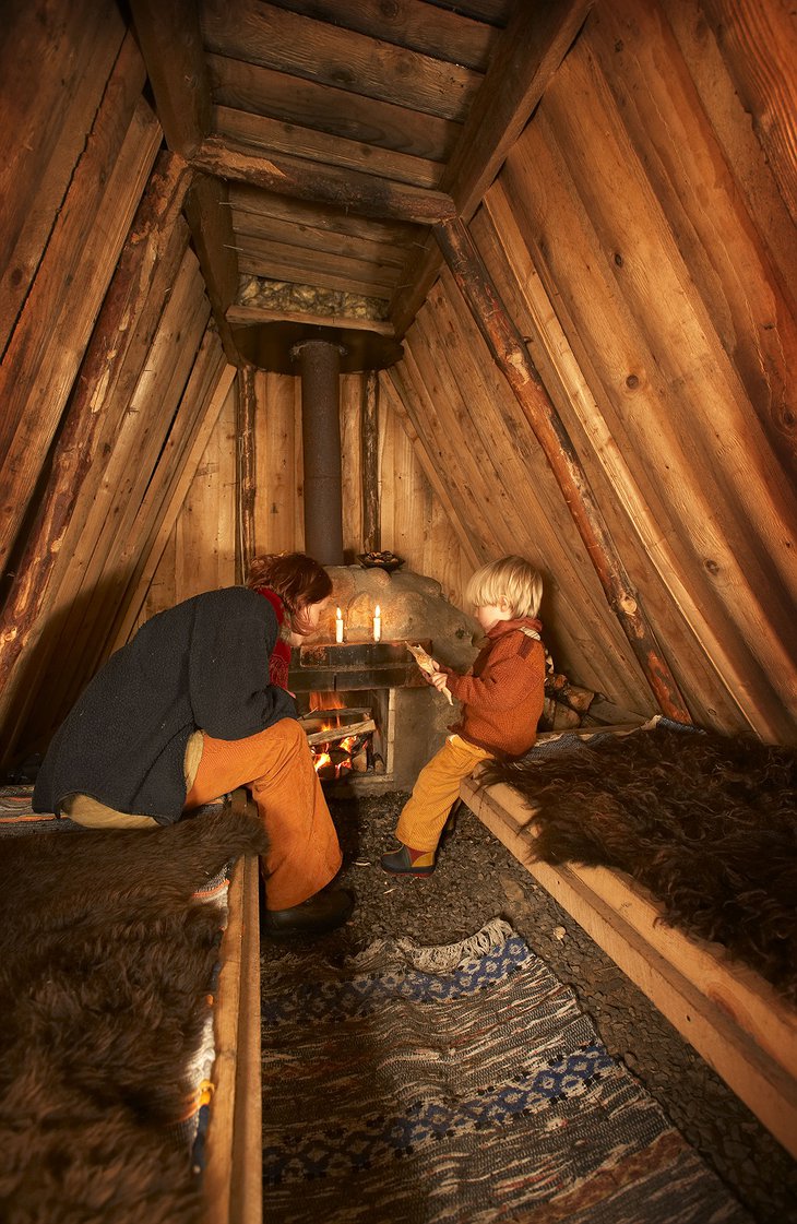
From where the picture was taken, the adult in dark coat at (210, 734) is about 181 centimeters away.
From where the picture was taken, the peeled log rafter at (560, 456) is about 218 centimeters away.
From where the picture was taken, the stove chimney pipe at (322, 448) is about 311 centimeters away.
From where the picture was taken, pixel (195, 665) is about 177 centimeters away.
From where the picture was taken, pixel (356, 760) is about 310 centimeters away.
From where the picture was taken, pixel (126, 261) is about 185 centimeters away.
